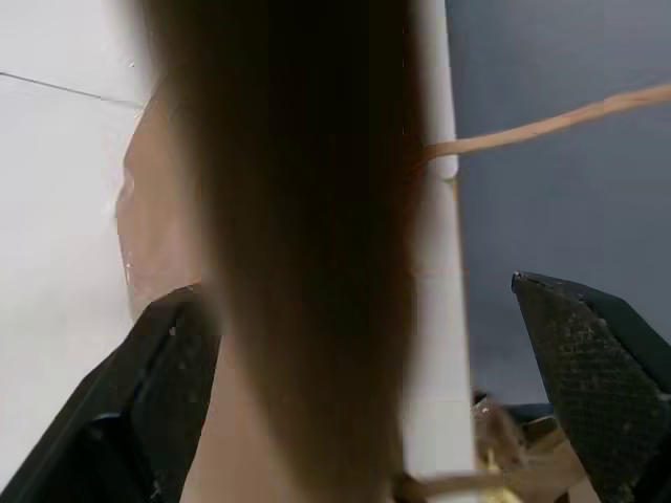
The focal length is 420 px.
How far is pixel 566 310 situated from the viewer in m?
0.080

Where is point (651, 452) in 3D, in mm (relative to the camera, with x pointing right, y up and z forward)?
(48, -30, 61)

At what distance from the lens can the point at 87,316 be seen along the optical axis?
0.637 feet

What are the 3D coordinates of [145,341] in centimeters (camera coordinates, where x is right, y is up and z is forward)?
(-3.2, -1.6, 7.1)

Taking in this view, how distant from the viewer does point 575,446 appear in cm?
7.7

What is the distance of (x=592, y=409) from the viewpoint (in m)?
0.073

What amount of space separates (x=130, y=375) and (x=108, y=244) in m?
0.168

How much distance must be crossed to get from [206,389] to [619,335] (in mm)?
79

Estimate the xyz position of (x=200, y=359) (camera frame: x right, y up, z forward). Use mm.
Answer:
(-27, -23, 86)

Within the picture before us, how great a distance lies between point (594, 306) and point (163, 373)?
76 mm

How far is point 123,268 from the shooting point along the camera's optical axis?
207 millimetres

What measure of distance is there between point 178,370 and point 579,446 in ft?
0.246

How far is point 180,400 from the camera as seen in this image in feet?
0.245

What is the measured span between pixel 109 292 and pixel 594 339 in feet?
0.661

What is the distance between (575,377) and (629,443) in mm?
15

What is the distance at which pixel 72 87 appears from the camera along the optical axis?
0.235 meters

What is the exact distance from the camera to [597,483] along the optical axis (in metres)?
0.070

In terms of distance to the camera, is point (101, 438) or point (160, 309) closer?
point (101, 438)

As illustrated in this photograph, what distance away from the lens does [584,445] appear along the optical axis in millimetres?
74
